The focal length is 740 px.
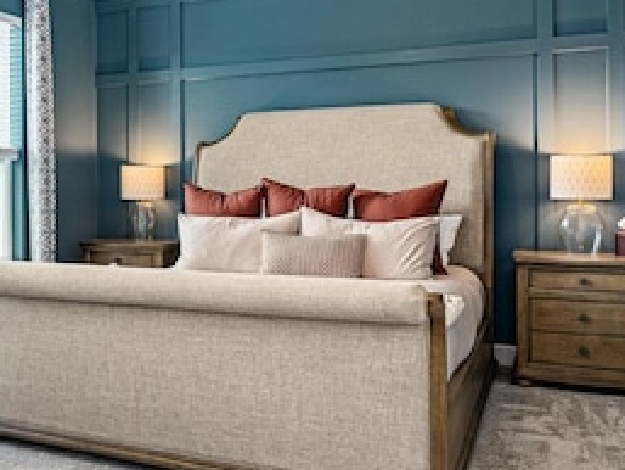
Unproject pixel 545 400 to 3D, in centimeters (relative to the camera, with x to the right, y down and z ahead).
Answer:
(115, 82, 403)

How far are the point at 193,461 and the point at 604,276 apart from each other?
245cm

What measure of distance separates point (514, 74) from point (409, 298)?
280cm

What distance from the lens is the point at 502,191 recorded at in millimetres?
4787

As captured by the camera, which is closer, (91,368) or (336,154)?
(91,368)

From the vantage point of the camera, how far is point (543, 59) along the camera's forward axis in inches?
183

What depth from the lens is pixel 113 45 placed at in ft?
18.5

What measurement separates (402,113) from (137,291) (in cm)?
262

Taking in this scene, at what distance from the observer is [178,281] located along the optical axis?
104 inches

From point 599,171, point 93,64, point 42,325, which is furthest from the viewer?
point 93,64

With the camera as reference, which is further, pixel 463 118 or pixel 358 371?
pixel 463 118

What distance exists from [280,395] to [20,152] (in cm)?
313

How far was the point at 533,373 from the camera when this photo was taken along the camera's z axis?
14.0ft

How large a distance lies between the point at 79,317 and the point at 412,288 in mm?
1320

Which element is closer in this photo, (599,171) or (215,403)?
(215,403)

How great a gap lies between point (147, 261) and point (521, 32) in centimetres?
285

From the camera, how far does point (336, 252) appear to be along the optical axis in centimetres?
373

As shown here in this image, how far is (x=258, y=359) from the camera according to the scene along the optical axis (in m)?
2.63

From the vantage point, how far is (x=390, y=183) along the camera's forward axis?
4.75 m

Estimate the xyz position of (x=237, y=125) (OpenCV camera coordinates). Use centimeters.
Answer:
(-55, -78, 519)

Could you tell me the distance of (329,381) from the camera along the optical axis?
8.40 ft

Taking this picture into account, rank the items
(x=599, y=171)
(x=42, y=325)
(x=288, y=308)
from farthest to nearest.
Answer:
(x=599, y=171)
(x=42, y=325)
(x=288, y=308)

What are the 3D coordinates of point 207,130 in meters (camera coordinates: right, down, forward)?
(-0.79, -0.78, 5.41)
